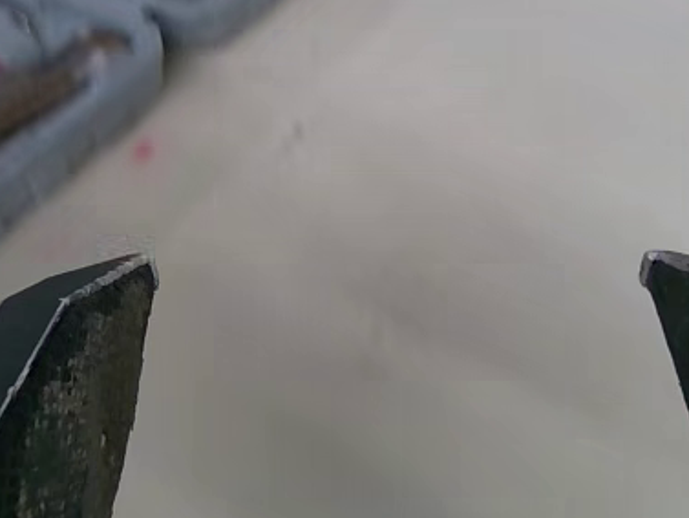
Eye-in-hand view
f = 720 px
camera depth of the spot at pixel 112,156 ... 223 millimeters
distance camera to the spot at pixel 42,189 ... 209 millimeters
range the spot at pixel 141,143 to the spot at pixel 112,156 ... 10 millimeters
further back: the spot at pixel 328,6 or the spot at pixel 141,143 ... The spot at pixel 328,6
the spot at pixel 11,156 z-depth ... 199 millimeters
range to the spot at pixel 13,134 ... 206 millimeters
